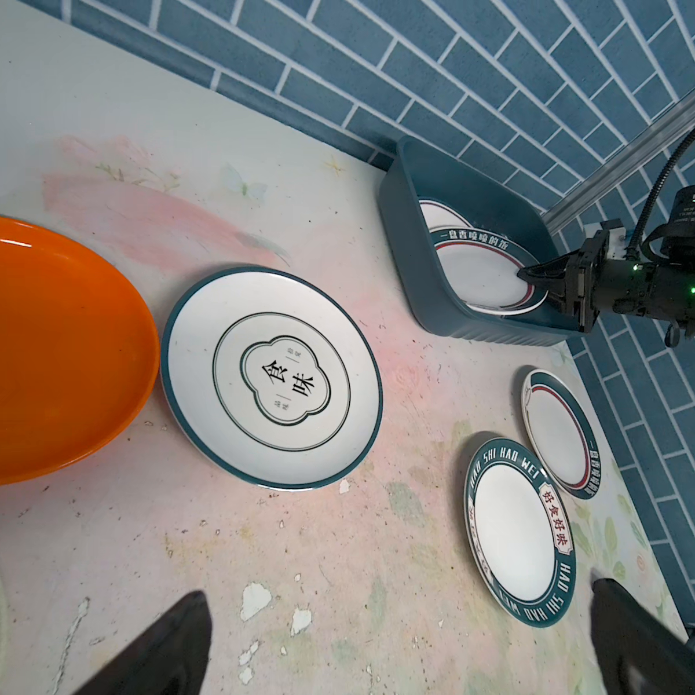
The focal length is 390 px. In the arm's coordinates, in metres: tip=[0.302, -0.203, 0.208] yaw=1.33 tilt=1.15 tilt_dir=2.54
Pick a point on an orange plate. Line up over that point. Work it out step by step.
Orange plate: at (11, 343)
Going straight down, the gripper lands at: (183, 628)
Gap right in the image ≈ -0.128 m
Gap up in the image ≈ 0.130 m
Image right, in the arm's axes = (cos(yaw), sin(yaw)) = (cos(1.33), sin(1.33)) = (0.238, 0.971)
Image up, in the arm's axes = (-sin(yaw), cos(yaw)) = (-0.971, 0.238)
Move = gap right * image right + gap up * image up = -0.128 * (0.238, 0.971) + 0.130 * (-0.971, 0.238) = (-0.157, -0.093) m
Target = tip + move = (0.302, -0.203) + (-0.157, -0.093) = (0.145, -0.296) m
Distance to move = sqrt((-0.157)^2 + (-0.093)^2) = 0.182 m
Lined up already (within 0.02 m)? 0.182 >= 0.02, so no
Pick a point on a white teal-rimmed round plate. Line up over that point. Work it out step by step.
White teal-rimmed round plate: at (273, 389)
Going straight down, the gripper lands at: (183, 628)
Gap right in the image ≈ 0.024 m
Gap up in the image ≈ 0.154 m
Image right, in the arm's axes = (cos(yaw), sin(yaw)) = (cos(1.33), sin(1.33)) = (0.238, 0.971)
Image up, in the arm's axes = (-sin(yaw), cos(yaw)) = (-0.971, 0.238)
Move = gap right * image right + gap up * image up = 0.024 * (0.238, 0.971) + 0.154 * (-0.971, 0.238) = (-0.144, 0.060) m
Target = tip + move = (0.302, -0.203) + (-0.144, 0.060) = (0.158, -0.143) m
Distance to move = sqrt((-0.144)^2 + 0.060^2) = 0.156 m
Lined up already (within 0.02 m)? 0.156 >= 0.02, so no
